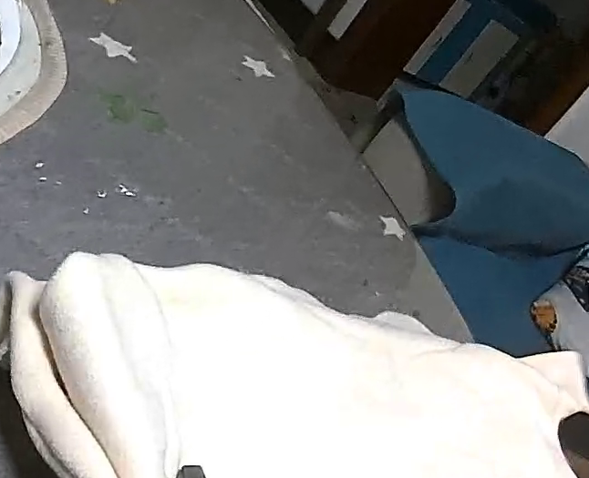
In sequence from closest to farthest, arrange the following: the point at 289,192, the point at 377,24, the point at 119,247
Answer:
the point at 119,247 → the point at 289,192 → the point at 377,24

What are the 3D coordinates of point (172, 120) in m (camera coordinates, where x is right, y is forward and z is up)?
(-0.058, 0.324, 0.058)

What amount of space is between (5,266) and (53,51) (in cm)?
15.3

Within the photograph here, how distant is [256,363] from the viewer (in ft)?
0.659

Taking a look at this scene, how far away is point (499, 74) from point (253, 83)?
3196mm

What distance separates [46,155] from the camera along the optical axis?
252mm

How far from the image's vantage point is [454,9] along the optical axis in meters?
2.770

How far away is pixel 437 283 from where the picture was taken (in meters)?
0.370

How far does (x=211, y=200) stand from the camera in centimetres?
29.5

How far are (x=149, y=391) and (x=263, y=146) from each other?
0.737 ft

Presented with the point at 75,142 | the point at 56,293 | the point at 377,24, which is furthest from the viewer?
the point at 377,24

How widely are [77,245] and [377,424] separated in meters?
0.120

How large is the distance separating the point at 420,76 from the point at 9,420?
301.6 cm

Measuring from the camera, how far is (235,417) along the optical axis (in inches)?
7.32

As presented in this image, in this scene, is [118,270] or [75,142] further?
[75,142]

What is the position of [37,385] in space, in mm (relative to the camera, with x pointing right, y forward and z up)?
(-57, 142, -33)

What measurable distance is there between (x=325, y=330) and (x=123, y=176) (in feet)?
0.351

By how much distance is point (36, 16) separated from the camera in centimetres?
32.9

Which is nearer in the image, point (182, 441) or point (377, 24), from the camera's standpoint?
point (182, 441)

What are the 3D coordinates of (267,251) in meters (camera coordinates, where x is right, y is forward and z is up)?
(-0.012, 0.292, -0.006)

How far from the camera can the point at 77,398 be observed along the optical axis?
14.0 centimetres

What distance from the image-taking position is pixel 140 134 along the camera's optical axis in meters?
0.301

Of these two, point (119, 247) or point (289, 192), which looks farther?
point (289, 192)
